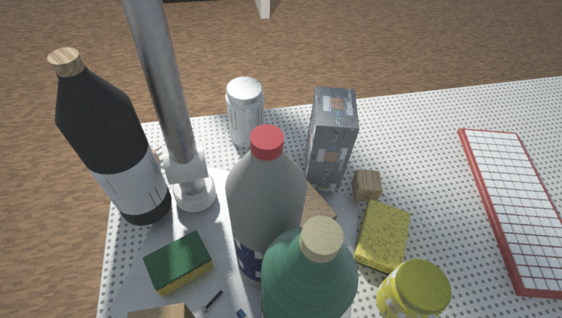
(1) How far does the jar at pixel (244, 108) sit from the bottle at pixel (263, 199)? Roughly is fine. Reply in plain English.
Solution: Approximately 310 mm.
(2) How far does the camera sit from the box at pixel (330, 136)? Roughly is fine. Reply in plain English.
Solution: Roughly 504 mm.
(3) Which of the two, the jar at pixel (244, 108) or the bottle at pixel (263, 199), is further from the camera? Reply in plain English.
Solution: The more distant is the jar.
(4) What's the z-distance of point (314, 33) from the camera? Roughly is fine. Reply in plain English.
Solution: Estimated at 2188 mm.
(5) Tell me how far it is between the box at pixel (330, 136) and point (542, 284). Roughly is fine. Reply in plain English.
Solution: Approximately 412 mm.
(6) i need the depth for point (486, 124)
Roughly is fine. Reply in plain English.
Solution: Approximately 754 mm.
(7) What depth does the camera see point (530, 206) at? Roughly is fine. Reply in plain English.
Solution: 602 mm from the camera.
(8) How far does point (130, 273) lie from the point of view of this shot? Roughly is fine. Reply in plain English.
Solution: It's roughly 512 mm from the lens.
